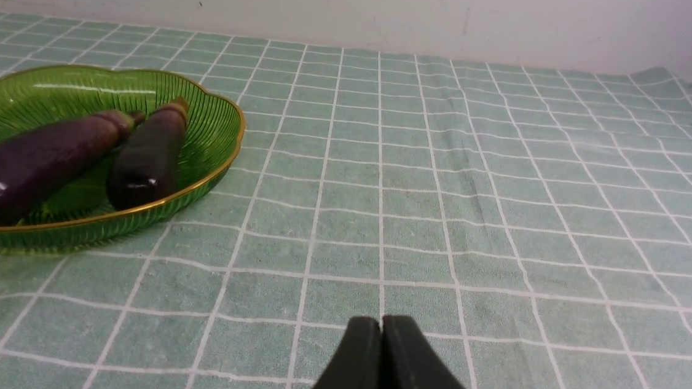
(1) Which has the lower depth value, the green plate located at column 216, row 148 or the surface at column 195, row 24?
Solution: the green plate located at column 216, row 148
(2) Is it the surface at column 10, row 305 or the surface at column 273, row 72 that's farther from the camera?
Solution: the surface at column 273, row 72
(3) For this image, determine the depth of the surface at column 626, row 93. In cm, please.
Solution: 69.5 cm
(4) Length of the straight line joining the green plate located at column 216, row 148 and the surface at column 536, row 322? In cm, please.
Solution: 27.9 cm
